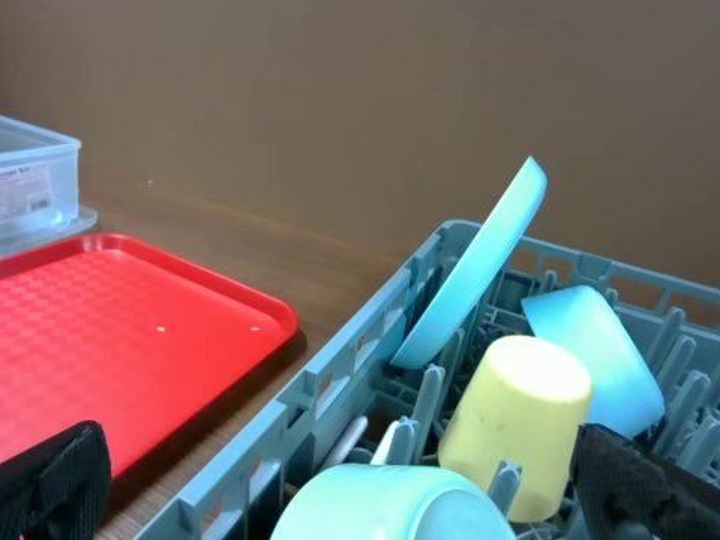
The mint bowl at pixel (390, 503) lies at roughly 6.4 inches from the camera.
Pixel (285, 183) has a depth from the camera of 27.5 inches.
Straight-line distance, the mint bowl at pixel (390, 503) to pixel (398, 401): 8.2 inches.
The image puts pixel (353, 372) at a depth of 12.5 inches.
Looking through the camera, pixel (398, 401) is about 14.5 inches away.
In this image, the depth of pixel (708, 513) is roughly 2.5 inches.
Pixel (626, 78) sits 19.9 inches from the camera.
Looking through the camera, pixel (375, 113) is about 24.2 inches away.
